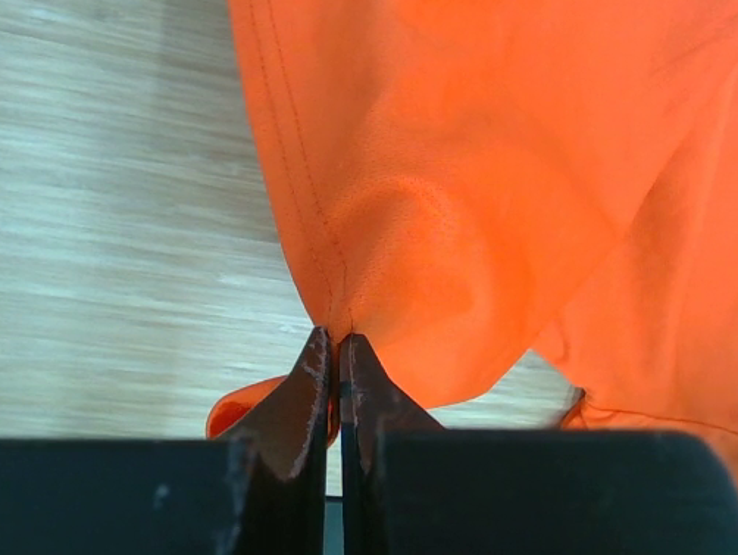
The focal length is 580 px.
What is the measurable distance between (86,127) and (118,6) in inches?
1.95

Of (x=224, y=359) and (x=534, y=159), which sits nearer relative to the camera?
(x=534, y=159)

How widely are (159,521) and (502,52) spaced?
9.30 inches

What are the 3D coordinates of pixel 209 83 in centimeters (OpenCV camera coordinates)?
(-6.6, -8.1, 23.7)

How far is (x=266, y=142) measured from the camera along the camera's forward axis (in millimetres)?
222

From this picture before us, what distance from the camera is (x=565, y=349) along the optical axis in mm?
303

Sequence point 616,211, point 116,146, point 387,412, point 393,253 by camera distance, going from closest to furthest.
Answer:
1. point 387,412
2. point 393,253
3. point 116,146
4. point 616,211

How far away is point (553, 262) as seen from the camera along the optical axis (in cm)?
25.9

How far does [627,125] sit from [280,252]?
0.542 feet

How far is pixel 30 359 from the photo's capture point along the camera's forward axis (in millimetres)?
260

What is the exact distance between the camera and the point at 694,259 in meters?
0.296

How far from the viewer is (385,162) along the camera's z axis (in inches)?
8.51

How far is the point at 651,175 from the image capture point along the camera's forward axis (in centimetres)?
26.7

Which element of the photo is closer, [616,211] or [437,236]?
[437,236]

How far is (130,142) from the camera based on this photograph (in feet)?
0.780

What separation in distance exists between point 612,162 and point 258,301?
173 millimetres

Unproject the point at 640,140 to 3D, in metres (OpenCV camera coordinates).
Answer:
(0.121, -0.061, 0.260)
